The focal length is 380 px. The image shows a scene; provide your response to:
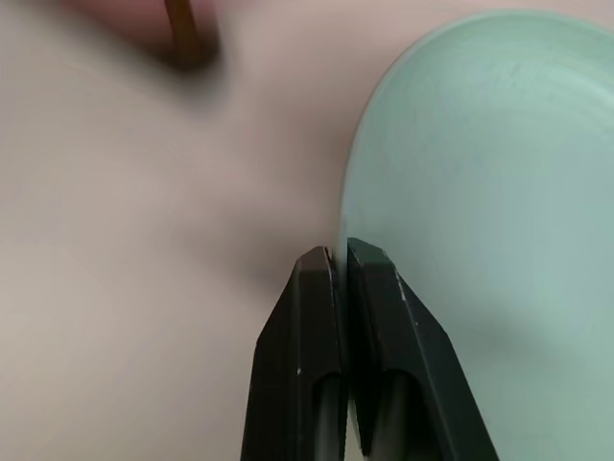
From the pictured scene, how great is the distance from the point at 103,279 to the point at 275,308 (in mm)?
88

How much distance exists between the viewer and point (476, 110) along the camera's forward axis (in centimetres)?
13.4

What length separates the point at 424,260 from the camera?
0.117m

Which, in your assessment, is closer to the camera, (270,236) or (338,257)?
(338,257)

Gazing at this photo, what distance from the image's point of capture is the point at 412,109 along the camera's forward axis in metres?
0.123

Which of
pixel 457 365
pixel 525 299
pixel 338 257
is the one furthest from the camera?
pixel 525 299

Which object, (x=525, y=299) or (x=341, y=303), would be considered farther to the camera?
(x=525, y=299)

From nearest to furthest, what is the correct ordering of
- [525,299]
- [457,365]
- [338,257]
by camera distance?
1. [457,365]
2. [338,257]
3. [525,299]

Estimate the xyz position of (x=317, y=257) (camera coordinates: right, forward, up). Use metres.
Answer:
(0.003, 0.083, -0.006)

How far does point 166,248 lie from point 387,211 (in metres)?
0.079

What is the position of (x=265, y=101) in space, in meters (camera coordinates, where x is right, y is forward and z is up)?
(-0.015, 0.158, 0.054)

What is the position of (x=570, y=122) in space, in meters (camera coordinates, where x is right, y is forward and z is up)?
(0.107, 0.149, 0.043)

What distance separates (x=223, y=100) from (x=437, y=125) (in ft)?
0.282

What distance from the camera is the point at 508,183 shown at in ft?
0.446

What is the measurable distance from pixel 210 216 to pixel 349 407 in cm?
9.0

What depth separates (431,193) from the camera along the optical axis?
0.123m

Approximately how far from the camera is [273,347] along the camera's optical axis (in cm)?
6.5

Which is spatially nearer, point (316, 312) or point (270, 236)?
point (316, 312)

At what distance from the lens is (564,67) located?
5.68 inches

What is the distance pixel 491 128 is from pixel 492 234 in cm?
4.0

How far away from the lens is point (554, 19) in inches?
5.44

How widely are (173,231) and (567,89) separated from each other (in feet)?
0.529

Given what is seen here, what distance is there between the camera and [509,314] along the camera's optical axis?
121mm
